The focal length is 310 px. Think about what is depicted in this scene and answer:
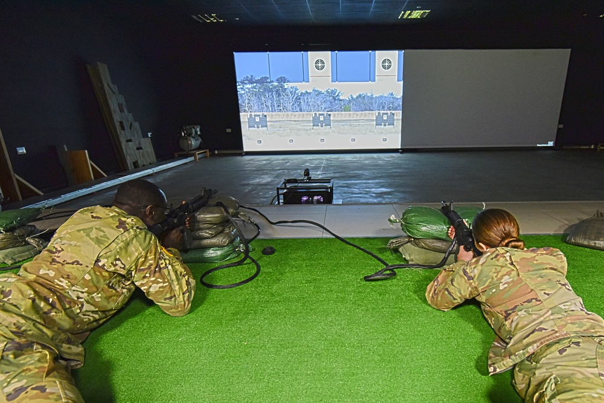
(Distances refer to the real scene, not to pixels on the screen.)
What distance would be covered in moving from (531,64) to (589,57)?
5.40ft

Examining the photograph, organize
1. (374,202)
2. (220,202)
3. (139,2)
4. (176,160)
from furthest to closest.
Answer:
(176,160)
(139,2)
(374,202)
(220,202)

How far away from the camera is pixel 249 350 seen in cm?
144

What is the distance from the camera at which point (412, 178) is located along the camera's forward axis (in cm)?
588

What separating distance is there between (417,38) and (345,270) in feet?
31.7

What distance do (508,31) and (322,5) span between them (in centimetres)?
608

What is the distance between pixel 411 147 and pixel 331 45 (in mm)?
4110

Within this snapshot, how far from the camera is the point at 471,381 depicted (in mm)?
1235

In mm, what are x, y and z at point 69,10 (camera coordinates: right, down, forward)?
(-4659, -3829, 6129)

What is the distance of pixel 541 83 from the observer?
9.45 metres

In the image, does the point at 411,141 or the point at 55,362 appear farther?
the point at 411,141

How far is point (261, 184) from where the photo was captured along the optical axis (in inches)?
225

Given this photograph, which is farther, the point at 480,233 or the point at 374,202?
the point at 374,202

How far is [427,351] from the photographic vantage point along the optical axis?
140 centimetres

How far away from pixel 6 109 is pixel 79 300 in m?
5.47

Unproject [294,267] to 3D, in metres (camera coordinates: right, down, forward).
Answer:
(-0.05, 0.47, 2.20)

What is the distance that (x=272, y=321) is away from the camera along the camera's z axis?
5.38ft

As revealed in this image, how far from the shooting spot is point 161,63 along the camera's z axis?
32.2 ft

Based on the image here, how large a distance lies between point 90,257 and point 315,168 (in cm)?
627

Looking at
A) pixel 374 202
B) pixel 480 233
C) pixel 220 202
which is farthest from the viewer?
pixel 374 202

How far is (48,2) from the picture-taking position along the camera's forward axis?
5574 mm

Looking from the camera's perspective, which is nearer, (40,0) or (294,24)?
(40,0)

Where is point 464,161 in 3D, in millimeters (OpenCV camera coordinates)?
(4209, -1050, 7930)
